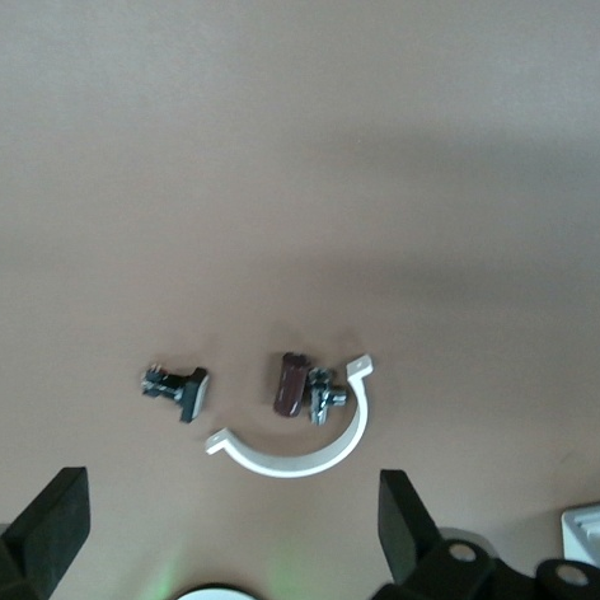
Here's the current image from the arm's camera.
the dark brown clip at 290,383 distance (gripper tips) (cm): 33
finger-to-black clip at 179,385 gap (cm): 35
